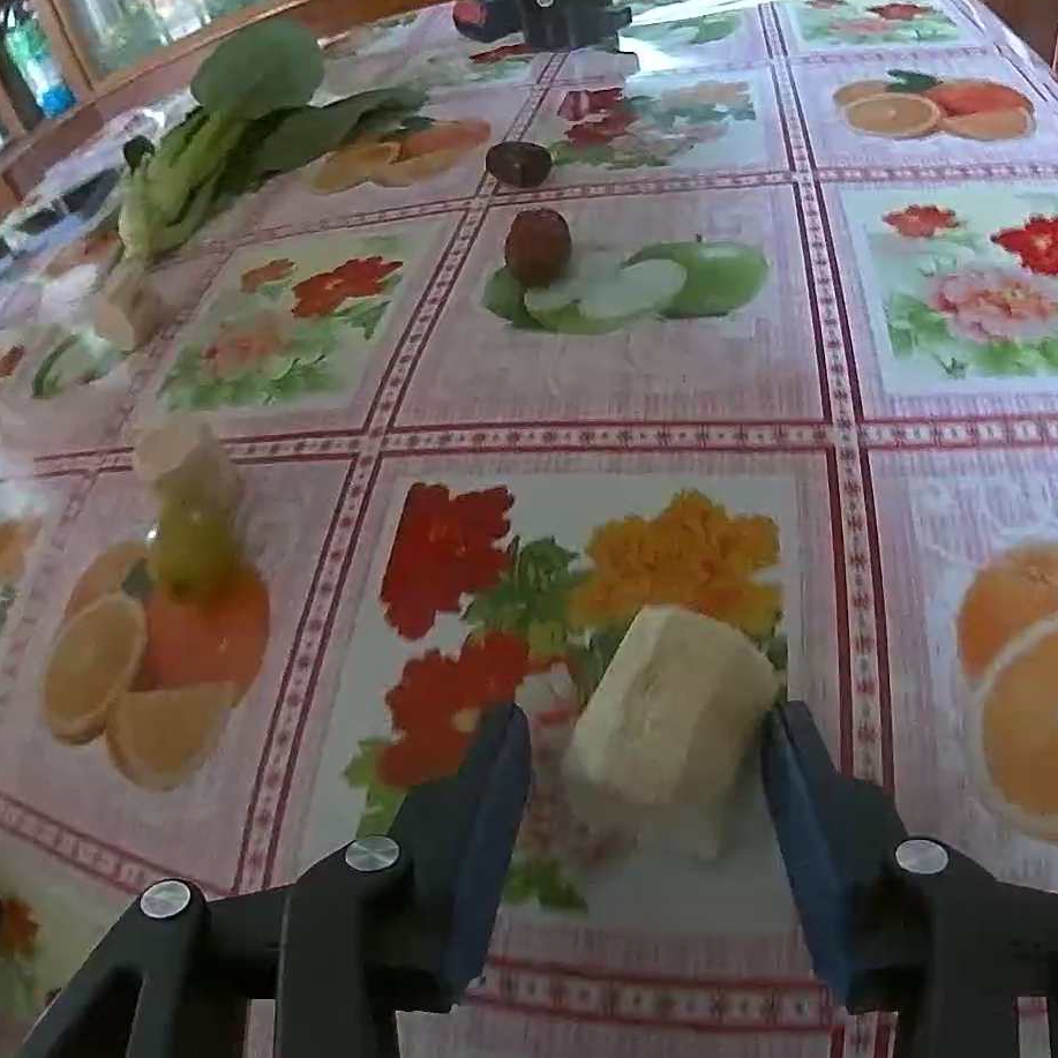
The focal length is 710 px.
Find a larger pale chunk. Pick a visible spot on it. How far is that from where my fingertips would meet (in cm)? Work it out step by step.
Where the fingertips would meet: at (642, 734), depth: about 12.9 cm
Larger pale chunk: at (667, 740), depth: about 10.8 cm
Forward = object depth - fingertip depth = 10.8 - 12.9 = -2.1 cm
Right of the fingertips: about 0.4 cm
Down from the fingertips: about -0.5 cm
Total distance = sqrt(forward^2 + right^2 + down^2) = sqrt((-2.1)^2 + 0.4^2 + (-0.5)^2) = 2.2 cm
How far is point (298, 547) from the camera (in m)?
0.167
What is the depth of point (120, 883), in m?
0.122
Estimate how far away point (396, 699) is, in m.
0.142
